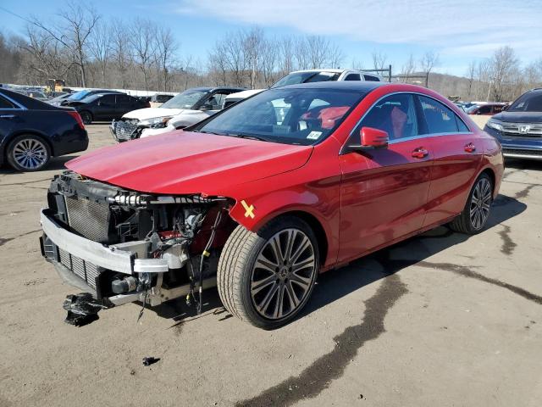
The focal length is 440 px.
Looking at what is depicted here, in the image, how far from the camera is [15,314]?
3.24 metres

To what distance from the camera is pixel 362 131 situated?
3322 millimetres

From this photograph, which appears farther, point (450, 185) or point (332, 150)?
point (450, 185)

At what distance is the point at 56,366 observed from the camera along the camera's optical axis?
105 inches

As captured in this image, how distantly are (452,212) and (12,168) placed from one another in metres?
8.10

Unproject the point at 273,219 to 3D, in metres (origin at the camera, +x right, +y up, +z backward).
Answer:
(0.02, -0.10, -2.91)

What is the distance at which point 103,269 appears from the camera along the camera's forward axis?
8.91ft

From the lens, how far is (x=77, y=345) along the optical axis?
2.88 metres

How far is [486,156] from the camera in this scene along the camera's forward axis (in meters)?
5.10

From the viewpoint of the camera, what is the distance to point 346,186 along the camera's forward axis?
10.8ft

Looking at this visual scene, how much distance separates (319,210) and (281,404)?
1302mm

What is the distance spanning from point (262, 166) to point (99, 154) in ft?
4.61

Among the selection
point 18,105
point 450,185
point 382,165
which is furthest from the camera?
point 18,105

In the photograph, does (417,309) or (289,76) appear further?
(289,76)

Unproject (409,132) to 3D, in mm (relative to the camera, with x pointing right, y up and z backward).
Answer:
(1278, 653, -4043)

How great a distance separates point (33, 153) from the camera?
8.32 metres

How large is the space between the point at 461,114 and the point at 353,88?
5.61ft

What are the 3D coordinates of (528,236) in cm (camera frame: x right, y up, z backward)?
(319, -40, -543)

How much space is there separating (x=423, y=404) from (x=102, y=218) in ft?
7.29

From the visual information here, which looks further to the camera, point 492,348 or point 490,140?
point 490,140

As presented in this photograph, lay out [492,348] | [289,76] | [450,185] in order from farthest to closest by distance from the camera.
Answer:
[289,76] > [450,185] > [492,348]

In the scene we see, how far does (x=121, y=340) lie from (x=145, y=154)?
130 centimetres

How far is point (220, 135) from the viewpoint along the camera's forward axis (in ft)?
12.4
